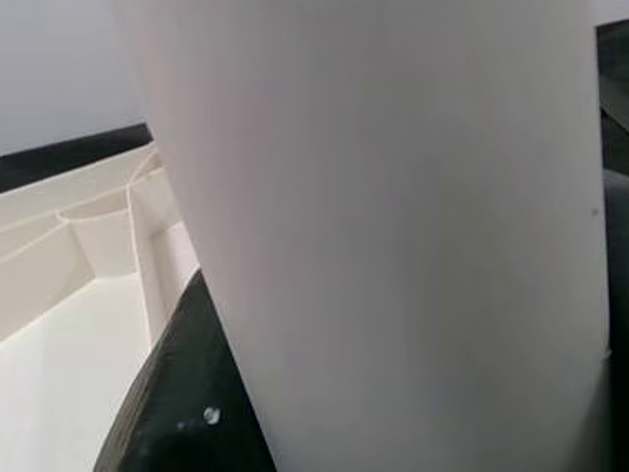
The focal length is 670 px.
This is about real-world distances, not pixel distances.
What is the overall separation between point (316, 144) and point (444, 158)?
1.0 centimetres

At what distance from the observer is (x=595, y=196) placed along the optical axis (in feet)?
0.18

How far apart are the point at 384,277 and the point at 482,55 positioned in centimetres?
1.9

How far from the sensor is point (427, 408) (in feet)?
0.18

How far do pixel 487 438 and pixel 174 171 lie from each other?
0.04 metres

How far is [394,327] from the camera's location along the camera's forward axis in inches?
2.11

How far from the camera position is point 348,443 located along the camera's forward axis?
59 mm

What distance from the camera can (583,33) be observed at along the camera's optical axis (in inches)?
2.15

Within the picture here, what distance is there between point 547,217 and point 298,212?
20 mm

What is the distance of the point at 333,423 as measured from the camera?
0.192ft

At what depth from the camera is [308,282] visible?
54 mm

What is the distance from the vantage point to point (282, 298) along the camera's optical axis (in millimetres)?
55

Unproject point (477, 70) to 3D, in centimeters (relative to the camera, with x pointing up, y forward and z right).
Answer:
(1.3, 5.2, 1.3)

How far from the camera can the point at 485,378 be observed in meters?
0.06

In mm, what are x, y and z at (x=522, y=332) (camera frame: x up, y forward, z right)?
(-8, 54, 17)

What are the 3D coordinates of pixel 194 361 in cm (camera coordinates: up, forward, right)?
(-1.1, 6.4, -1.1)

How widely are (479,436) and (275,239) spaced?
0.94 inches
